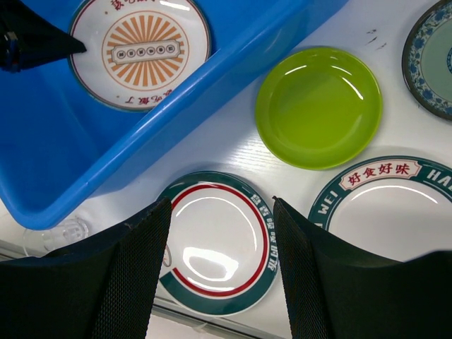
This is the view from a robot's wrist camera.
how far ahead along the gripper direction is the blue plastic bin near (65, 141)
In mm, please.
Looks like 225 mm.
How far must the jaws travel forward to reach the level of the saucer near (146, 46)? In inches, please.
Looks like 12.4 in.
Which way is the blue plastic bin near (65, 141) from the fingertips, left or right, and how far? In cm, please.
Best guess: 25.7 cm left.
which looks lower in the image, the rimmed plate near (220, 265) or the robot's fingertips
In the image, the rimmed plate near (220, 265) appears lower than the robot's fingertips.
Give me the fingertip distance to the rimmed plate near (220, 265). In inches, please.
10.6 in away.
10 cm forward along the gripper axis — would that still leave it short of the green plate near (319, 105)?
yes
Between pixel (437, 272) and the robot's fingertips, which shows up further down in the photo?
Pixel (437, 272) is further down in the photo.
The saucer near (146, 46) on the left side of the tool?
yes
